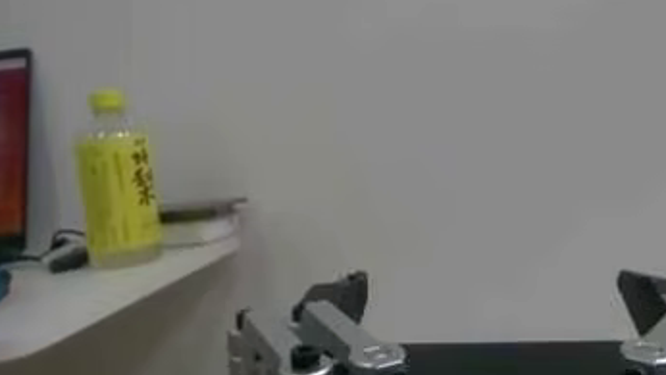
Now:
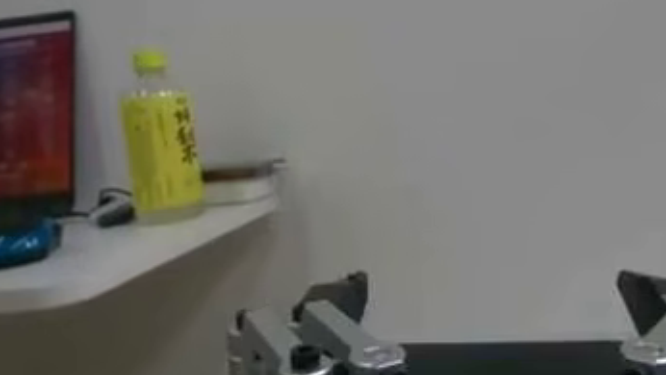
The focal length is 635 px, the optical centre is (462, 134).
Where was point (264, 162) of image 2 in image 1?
[225, 202]
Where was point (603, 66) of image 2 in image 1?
[564, 104]
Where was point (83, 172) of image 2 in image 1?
[36, 213]
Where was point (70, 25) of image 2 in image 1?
[25, 63]
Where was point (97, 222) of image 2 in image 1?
[48, 266]
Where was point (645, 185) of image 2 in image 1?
[607, 221]
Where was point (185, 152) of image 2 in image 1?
[142, 194]
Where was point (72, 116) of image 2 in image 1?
[25, 156]
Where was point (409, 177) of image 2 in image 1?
[372, 216]
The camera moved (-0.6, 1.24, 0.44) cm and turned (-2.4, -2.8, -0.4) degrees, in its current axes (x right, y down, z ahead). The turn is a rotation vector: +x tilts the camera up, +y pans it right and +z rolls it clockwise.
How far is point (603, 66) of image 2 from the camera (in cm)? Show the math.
Same point in image 1: (564, 104)
Lens distortion: small
With the camera's turn undone = (564, 104) rotated by (2.4, 2.8, 0.4) degrees = (597, 78)
Disparity in y = 78 - 66 = 12 px
Pixels from centre = 78 - 134 = -56 px
Depth = (focal length * move down - pixels from centre * move ahead) / disparity = (635 * 1.24 - (-56) * 0.44) / 12 = (787.4 - (-24.64)) / 12 = 812.04 / 12 = 67.7 cm
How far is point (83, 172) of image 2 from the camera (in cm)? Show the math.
Same point in image 1: (36, 213)
Lens distortion: small
With the camera's turn undone = (36, 213) rotated by (2.4, 2.8, 0.4) degrees = (81, 181)
Disparity in y = 181 - 172 = 9 px, too small to triangulate
Depth ~ 77.6 cm
